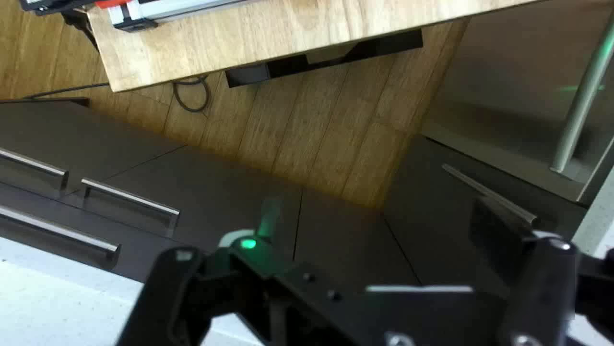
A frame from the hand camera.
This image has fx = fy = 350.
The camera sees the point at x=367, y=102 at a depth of 47.4 in.
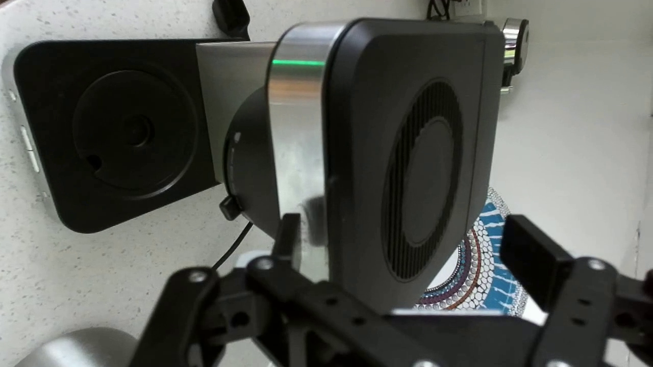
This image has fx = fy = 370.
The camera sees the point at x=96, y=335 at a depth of 15.5 in.
